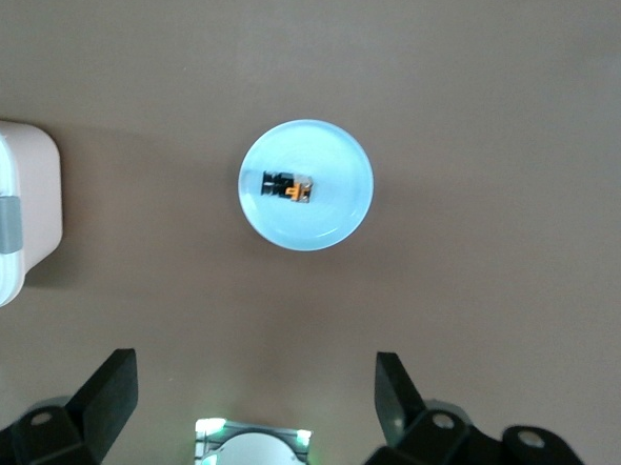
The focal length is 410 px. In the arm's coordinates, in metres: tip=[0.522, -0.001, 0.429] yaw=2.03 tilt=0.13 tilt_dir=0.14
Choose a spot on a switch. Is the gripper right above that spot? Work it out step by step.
Switch: at (292, 186)
Going straight down, the gripper lands at: (288, 187)
Gap right in the picture ~ 0.006 m
Gap up in the picture ~ 0.000 m
Picture right, in the arm's axes = (cos(yaw), sin(yaw)) = (cos(2.03), sin(2.03)) = (-0.443, 0.896)
Picture up, in the arm's axes = (-sin(yaw), cos(yaw)) = (-0.896, -0.443)
Move = gap right * picture right + gap up * picture up = 0.006 * (-0.443, 0.896) + 0.000 * (-0.896, -0.443) = (-0.003, 0.005) m
Target = tip + move = (0.522, -0.001) + (-0.003, 0.005) = (0.519, 0.004) m
Distance to move = sqrt((-0.003)**2 + 0.005**2) = 0.006 m
Lined up (within 0.02 m)? 0.006 < 0.02, so yes
